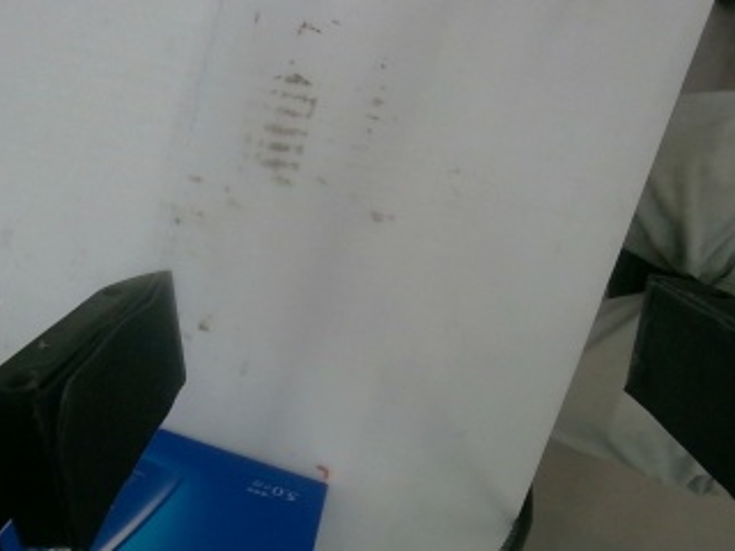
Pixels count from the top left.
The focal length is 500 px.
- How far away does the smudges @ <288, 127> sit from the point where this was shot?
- 13.0 in from the camera.
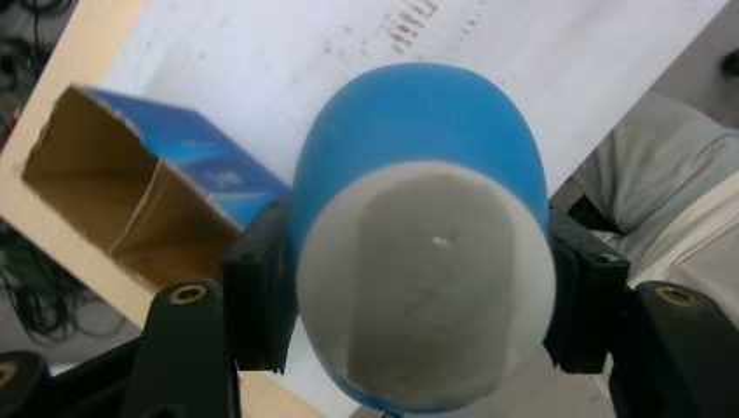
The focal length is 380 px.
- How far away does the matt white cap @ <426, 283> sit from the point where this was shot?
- 2.5 in from the camera.
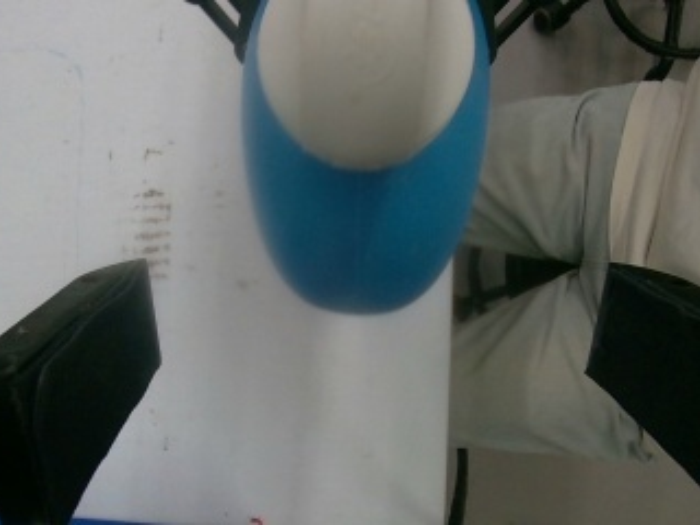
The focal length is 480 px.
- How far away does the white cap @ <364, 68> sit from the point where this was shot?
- 3.0 in from the camera.
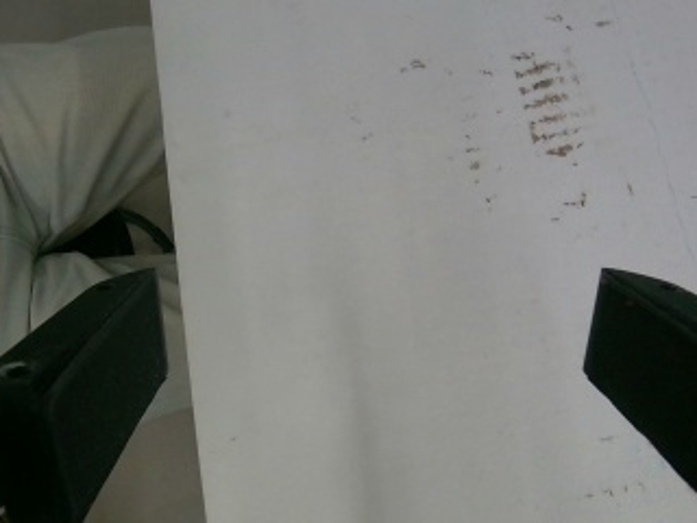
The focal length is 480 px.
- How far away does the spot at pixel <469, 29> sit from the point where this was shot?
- 12.0 in from the camera.
